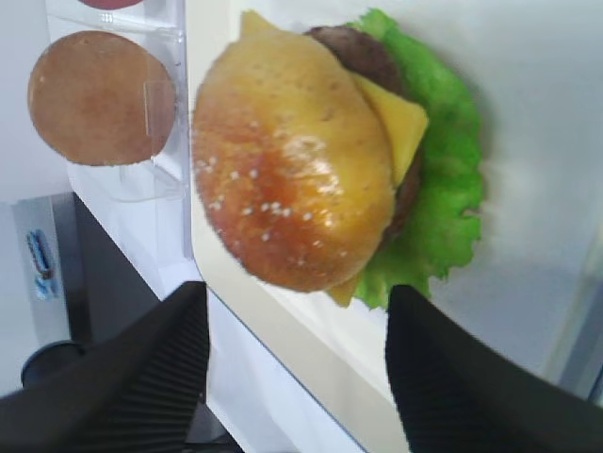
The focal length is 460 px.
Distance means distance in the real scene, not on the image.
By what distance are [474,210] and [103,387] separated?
140mm

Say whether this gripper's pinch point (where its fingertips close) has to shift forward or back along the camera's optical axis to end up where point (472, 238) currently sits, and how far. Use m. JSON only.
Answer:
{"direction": "forward", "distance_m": 0.035}

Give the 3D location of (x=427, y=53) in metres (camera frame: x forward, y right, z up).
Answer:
(0.151, 0.040, 0.052)

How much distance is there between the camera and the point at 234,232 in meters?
0.161

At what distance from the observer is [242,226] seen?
156 mm

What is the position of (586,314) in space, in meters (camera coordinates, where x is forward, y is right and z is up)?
(0.145, 0.088, -0.032)

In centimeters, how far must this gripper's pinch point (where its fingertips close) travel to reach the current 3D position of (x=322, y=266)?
2.6

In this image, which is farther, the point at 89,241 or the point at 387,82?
the point at 89,241

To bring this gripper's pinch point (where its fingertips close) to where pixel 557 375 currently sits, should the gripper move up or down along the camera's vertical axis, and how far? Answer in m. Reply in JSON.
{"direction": "down", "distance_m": 0.030}

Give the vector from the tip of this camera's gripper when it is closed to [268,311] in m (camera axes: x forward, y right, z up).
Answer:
(0.172, -0.022, -0.038)

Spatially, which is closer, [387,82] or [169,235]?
[387,82]

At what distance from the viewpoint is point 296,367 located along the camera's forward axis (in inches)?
10.12

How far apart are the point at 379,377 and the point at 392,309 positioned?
0.438ft

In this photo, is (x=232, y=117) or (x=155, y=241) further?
(x=155, y=241)

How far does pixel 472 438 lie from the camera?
67 millimetres

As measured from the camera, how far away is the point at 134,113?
336 millimetres

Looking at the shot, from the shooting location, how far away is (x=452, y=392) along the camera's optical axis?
0.076m

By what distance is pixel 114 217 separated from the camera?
58.4 cm

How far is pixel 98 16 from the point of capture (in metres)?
0.472

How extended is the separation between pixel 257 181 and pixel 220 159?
0.020 meters

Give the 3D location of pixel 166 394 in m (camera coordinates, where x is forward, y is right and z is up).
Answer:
(0.088, -0.026, -0.034)

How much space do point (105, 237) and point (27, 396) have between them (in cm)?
63.8

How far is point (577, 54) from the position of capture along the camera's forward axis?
132 millimetres

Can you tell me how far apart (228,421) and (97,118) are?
0.930 ft

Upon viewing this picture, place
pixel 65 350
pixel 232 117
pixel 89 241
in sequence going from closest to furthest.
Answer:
1. pixel 232 117
2. pixel 65 350
3. pixel 89 241

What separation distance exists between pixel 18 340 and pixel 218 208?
1.495 meters

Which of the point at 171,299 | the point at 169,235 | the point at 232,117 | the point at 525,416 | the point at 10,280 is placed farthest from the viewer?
the point at 10,280
